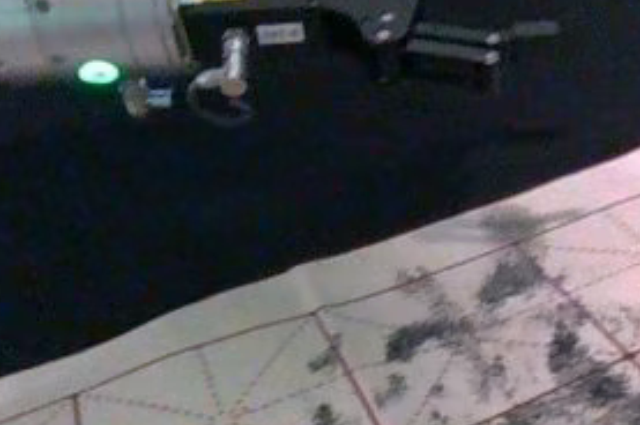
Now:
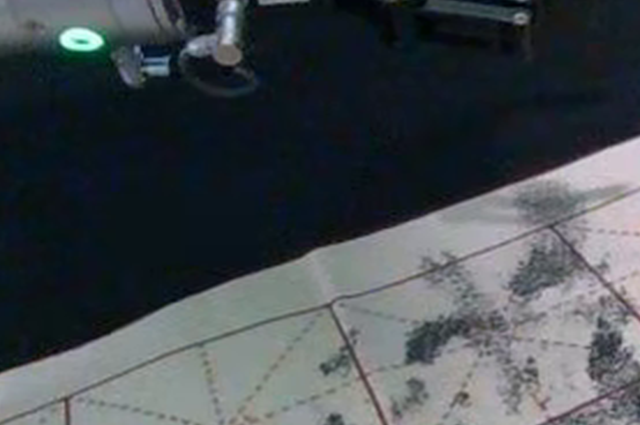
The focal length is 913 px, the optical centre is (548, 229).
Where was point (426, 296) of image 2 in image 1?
[403, 305]
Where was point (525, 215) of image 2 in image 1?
[490, 235]
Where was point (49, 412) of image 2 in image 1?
[58, 407]
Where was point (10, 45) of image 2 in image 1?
[34, 76]
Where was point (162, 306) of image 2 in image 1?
[159, 315]
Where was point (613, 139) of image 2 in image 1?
[568, 169]
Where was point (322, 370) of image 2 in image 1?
[310, 368]
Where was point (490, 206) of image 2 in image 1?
[459, 227]
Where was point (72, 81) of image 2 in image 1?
[59, 116]
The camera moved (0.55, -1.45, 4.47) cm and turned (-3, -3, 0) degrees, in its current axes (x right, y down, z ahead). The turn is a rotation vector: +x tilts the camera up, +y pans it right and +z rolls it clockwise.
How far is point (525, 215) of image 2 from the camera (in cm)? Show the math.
In image 1: (490, 235)
Lens distortion: small
Corrected for the turn = (490, 235) rotated by (3, 3, 0) degrees = (538, 187)
Shift in y = 187 - 215 = -28 px
Pixels from centre = 187 - 229 = -42 px
Depth = (focal length · move down - pixels from centre · move ahead) / shift = (913 · (-1.45) - (-42) · 4.47) / (-28) = (-1323.85 - (-187.74)) / (-28) = -1136.11 / (-28) = 40.6 cm
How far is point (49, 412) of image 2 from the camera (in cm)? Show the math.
In image 1: (58, 407)
Lens distortion: small
Corrected for the turn = (58, 407) rotated by (3, 3, 0) degrees = (122, 354)
Shift in x = 122 - 49 = 73 px
Pixels from centre = 122 - 548 = -426 px
Depth = (focal length · move right - pixels from centre · move ahead) / shift = (913 · 0.55 - (-426) · 4.47) / 73 = (502.15 - (-1904.22)) / 73 = 2406.37 / 73 = 33.0 cm
